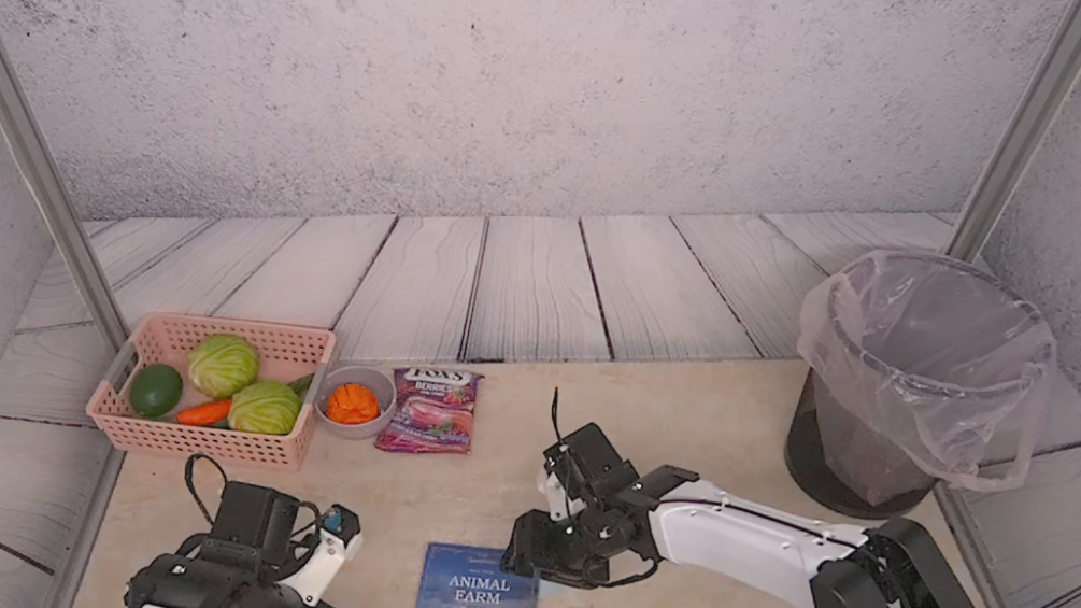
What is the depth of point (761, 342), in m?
1.252
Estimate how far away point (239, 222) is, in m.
1.085
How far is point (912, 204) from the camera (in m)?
1.064
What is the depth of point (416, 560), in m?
1.018
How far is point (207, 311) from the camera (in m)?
1.201
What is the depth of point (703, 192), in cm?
105.0
